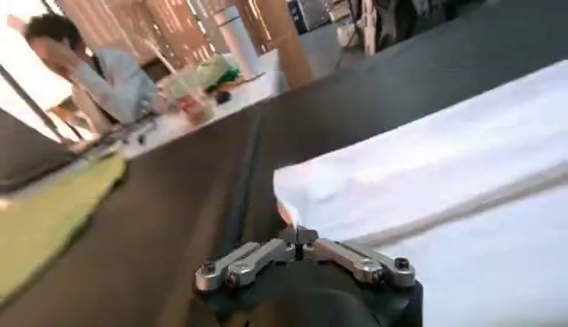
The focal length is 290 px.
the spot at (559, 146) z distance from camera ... 0.207 m
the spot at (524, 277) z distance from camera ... 0.153 m
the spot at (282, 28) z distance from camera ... 2.056 m
